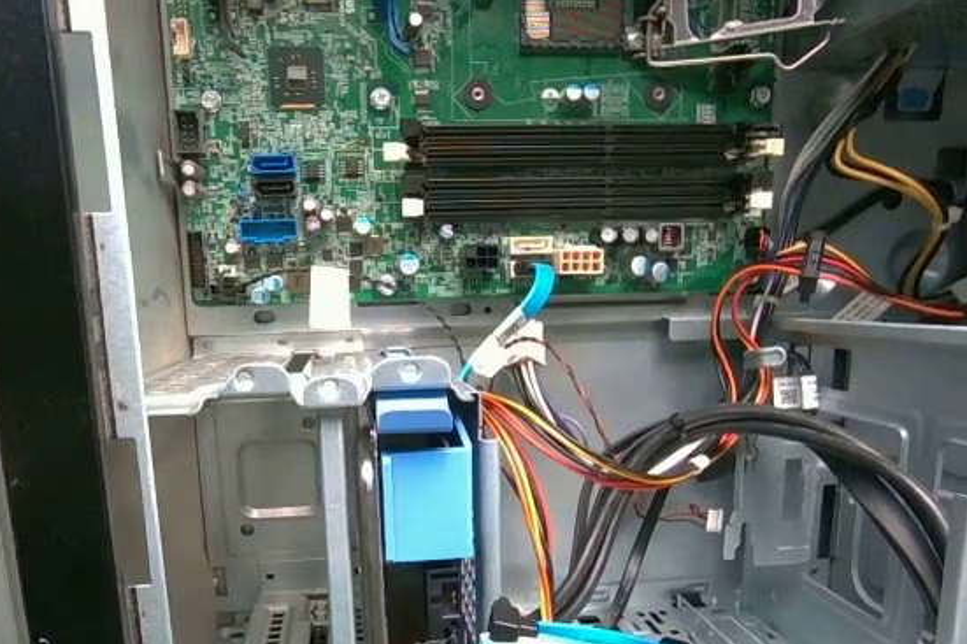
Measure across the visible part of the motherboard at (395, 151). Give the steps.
Real size ~ 24.1 cm
Edge pixels: (174, 151), (778, 151)
Size in pixels = 778 - 174 = 604 px
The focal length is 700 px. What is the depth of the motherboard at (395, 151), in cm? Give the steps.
Depth = focal length * real size / size in pixels = 700 * 24.1 / 604 = 27.9 cm
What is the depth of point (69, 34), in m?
0.126
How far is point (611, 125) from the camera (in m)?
0.286
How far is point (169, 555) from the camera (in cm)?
24.3
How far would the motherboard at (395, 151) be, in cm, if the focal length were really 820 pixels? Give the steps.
Depth = focal length * real size / size in pixels = 820 * 24.1 / 604 = 32.7 cm
